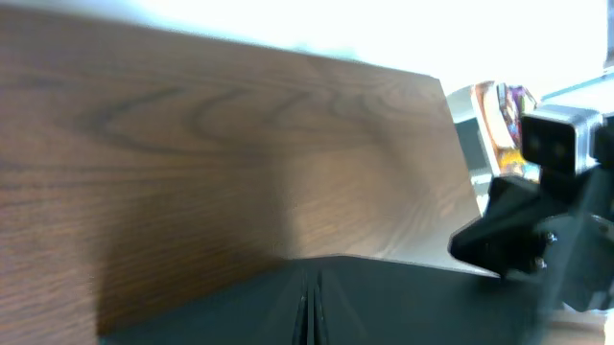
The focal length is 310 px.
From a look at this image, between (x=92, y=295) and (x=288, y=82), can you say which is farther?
(x=288, y=82)

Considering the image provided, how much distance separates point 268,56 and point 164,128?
193 millimetres

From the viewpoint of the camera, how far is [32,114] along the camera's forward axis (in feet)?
0.773

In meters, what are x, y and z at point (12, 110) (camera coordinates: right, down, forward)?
(-0.220, -0.046, 0.229)

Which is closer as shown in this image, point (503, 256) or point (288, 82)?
point (503, 256)

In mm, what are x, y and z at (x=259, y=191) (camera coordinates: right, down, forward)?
(-59, 22, 371)

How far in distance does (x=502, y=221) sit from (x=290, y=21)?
1.218ft

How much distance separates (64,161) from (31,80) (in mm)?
67

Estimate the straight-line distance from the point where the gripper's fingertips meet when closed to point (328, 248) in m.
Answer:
0.345

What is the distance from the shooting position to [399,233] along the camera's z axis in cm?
56.8

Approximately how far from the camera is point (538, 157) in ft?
0.745

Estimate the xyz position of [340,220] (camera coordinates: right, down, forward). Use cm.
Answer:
(4.5, 7.1, 46.1)

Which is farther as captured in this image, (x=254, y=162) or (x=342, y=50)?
(x=342, y=50)

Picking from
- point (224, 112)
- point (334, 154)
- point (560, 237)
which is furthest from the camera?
point (334, 154)

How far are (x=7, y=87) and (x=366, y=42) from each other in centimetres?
51.1

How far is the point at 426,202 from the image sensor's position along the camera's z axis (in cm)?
67.5

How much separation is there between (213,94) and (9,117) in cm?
17.7

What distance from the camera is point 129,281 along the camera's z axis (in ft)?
0.841

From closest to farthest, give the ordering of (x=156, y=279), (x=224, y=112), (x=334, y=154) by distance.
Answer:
(x=156, y=279) → (x=224, y=112) → (x=334, y=154)

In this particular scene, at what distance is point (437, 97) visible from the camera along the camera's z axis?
871 mm

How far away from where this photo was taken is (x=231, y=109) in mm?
368

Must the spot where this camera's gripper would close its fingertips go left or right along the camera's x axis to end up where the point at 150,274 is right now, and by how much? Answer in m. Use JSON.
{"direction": "left", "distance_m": 0.137}

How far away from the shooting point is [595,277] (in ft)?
0.657

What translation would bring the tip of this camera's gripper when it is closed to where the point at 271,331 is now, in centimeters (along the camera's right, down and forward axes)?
(-0.6, -0.4, -3.7)

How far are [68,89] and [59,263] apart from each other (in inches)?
5.49

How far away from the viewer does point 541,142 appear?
8.73 inches

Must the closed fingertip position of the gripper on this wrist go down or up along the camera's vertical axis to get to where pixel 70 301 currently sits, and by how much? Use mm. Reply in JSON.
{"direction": "down", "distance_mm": 61}
